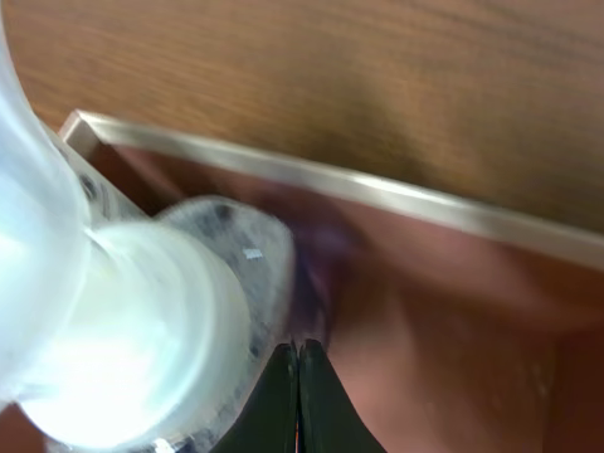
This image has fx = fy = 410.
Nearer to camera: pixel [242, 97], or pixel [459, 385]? pixel [459, 385]
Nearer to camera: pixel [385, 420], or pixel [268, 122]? pixel [385, 420]
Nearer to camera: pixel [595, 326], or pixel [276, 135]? pixel [595, 326]
